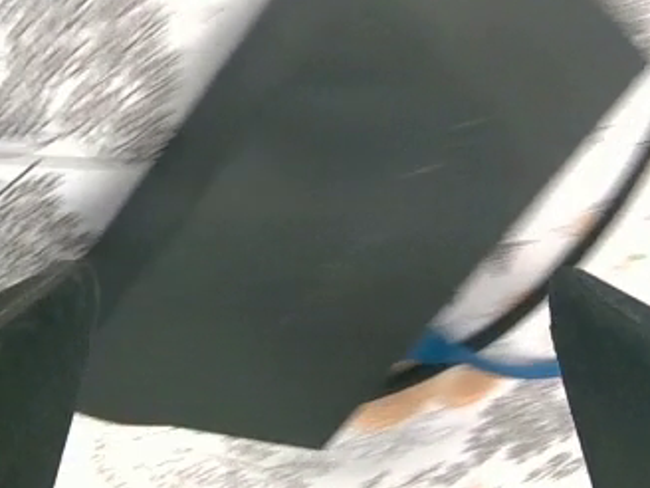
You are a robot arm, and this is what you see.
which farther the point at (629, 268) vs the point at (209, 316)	The point at (629, 268).
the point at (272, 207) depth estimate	18.3 centimetres.
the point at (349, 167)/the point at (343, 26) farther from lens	The point at (349, 167).
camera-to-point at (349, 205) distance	19.4 centimetres.
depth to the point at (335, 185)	18.8 centimetres.
